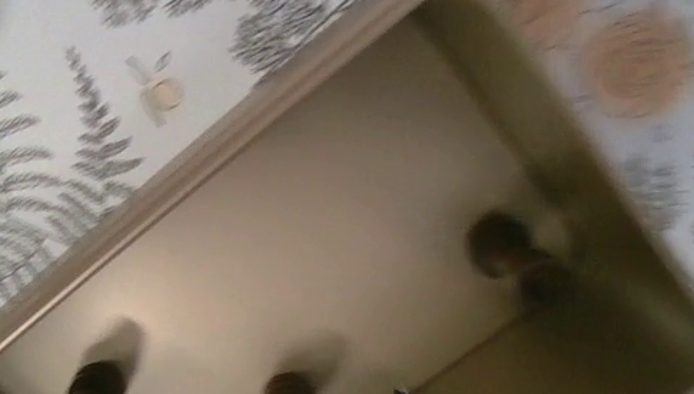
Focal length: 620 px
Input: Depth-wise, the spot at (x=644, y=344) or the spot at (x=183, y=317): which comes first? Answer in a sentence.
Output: It looks like the spot at (x=644, y=344) is nearer.
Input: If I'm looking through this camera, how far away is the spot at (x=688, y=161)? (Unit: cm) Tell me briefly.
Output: 18.7 cm, roughly.
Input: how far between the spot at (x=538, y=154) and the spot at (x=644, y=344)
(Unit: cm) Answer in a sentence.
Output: I'd say 4.9 cm.
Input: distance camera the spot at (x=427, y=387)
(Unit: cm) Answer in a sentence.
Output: The camera is 18.9 cm from the spot at (x=427, y=387).
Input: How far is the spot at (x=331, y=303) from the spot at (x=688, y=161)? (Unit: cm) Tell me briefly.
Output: Straight line: 10.7 cm.
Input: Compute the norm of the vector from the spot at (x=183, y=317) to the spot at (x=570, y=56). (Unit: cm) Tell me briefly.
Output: About 12.8 cm apart.
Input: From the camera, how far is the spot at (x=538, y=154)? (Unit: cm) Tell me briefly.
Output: 16.0 cm.
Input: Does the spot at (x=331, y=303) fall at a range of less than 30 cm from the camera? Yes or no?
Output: Yes
